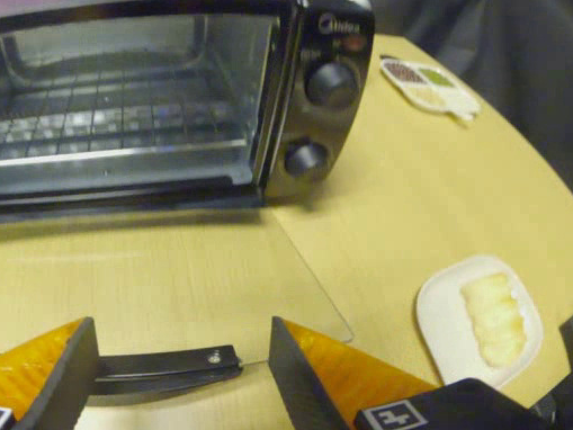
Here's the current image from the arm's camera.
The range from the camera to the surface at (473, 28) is eighty-two centimetres.
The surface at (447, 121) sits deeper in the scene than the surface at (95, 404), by thirty-two centimetres.
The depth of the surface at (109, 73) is thirty-six centimetres.
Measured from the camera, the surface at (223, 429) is nineteen centimetres away.
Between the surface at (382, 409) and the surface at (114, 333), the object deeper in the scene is the surface at (114, 333).
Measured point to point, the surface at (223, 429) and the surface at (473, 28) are one hundred twelve centimetres apart.
